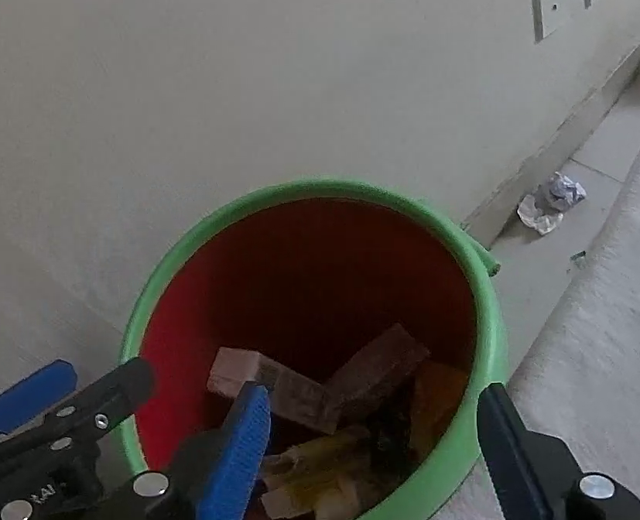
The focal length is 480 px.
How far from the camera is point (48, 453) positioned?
0.112 m

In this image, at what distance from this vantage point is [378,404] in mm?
411

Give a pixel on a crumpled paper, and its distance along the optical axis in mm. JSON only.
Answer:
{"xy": [553, 201], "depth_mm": 777}

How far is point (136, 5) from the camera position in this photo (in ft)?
0.999

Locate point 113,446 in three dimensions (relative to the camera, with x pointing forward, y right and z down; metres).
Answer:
(0.487, -0.246, 0.211)

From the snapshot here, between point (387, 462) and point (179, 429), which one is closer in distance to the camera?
point (179, 429)

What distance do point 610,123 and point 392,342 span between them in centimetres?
80.9

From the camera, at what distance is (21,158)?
30.8 cm

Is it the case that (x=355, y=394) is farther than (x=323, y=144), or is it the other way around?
(x=323, y=144)

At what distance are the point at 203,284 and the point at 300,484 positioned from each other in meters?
0.174

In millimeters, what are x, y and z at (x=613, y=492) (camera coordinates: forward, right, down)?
(63, 50, 40)

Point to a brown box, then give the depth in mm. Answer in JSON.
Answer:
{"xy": [379, 367], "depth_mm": 409}

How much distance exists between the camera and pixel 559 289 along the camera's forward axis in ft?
2.344

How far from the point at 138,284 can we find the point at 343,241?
0.211 m

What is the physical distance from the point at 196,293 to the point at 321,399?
5.38 inches

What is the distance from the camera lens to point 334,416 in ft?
1.291

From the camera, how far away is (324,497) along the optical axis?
0.342 m

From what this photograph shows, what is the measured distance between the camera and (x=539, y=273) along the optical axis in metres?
0.741

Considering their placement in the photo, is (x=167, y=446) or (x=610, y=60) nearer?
(x=167, y=446)
